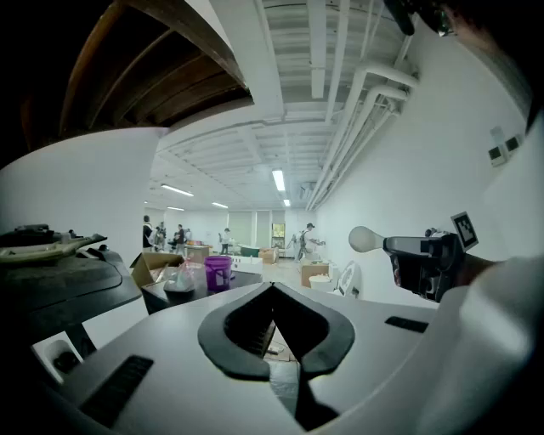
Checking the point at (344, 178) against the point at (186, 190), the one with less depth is the point at (344, 178).
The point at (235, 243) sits 4.71 meters from the camera.
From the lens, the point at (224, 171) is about 2.94 meters away.
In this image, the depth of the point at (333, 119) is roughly 1.30 meters.
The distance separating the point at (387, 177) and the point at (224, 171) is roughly 3.10 meters.
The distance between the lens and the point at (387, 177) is 1.01 meters.
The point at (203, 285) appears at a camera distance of 0.67 meters.
